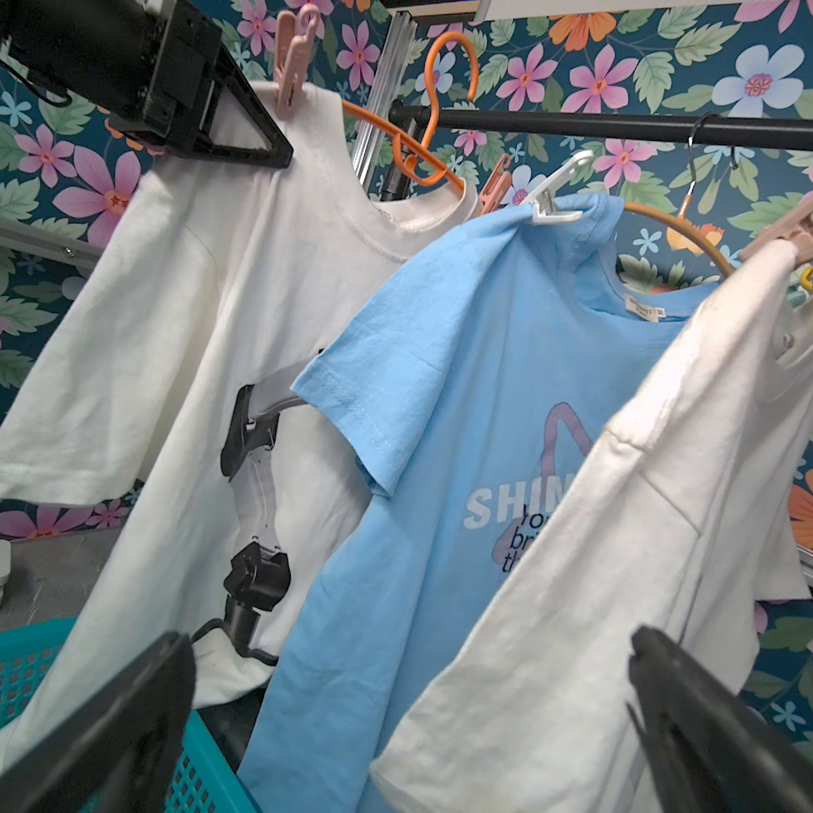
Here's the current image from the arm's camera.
Prompt: After a 500 millimeters push forward along its pointing axis, is the end effector still shy of the light blue t-shirt at (471, 382)? Answer yes or no.
Response: No.

Prompt: The pink clothespin at (295, 46): does the gripper go up or down in its camera picture to point straight at it? Tell me briefly.
Response: In the picture, up.

Prompt: Is the light blue t-shirt at (471, 382) left or right of the robot hand? Tell me briefly.
Response: Right, judging by the image.

Prompt: How much more must the gripper move forward for its fingers to be level with the pink clothespin at (295, 46)? No need to be exact. Answer in a sentence.
Response: The pink clothespin at (295, 46) is 283 millimeters ahead.

Prompt: Whether the pink clothespin at (295, 46) is to the gripper's right. Answer yes or no.
Response: No.

